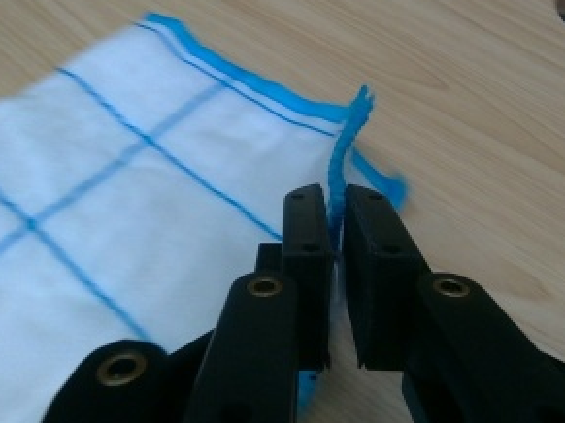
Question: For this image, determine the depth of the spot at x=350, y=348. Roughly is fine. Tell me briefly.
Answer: Roughly 5 inches from the viewpoint.

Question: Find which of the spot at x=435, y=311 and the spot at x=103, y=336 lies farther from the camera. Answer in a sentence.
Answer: The spot at x=103, y=336 is farther.

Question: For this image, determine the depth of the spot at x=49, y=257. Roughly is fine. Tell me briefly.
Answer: Estimated at 5 inches.

